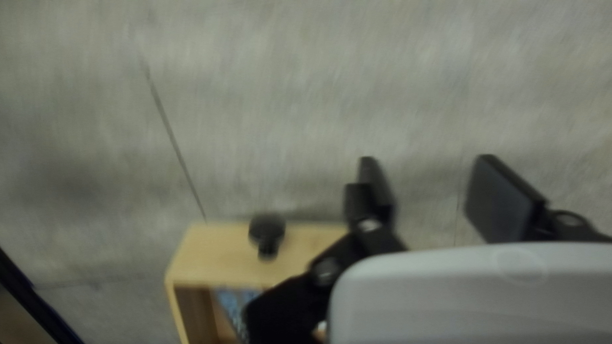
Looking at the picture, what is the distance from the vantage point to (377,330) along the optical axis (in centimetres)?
6.7

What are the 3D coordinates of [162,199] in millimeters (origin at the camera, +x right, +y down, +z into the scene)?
(-176, 32, 426)

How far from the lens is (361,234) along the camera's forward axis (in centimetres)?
10.8

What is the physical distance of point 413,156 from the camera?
1.221 ft

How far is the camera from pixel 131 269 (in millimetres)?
502

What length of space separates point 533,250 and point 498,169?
8.4cm

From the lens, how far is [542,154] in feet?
1.180

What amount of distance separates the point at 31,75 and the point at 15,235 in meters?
0.259

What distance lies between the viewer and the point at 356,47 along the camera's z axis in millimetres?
315

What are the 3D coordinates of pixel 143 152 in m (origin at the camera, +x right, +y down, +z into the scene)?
(-0.182, -0.025, 0.390)

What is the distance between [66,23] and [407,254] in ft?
1.240

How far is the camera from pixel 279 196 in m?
0.413

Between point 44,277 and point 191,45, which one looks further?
point 44,277

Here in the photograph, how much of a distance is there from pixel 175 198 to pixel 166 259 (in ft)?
0.382

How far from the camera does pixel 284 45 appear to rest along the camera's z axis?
1.045 ft

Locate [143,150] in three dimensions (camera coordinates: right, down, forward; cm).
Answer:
(-18.1, -2.6, 38.9)

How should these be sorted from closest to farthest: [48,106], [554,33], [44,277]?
[554,33]
[48,106]
[44,277]

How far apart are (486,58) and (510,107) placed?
0.058 meters

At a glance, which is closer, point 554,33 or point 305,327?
point 305,327

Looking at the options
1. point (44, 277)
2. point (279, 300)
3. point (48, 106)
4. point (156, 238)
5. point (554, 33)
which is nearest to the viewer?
point (279, 300)

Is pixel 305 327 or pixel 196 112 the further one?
pixel 196 112

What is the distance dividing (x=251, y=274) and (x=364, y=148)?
0.185m

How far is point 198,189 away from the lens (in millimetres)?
415
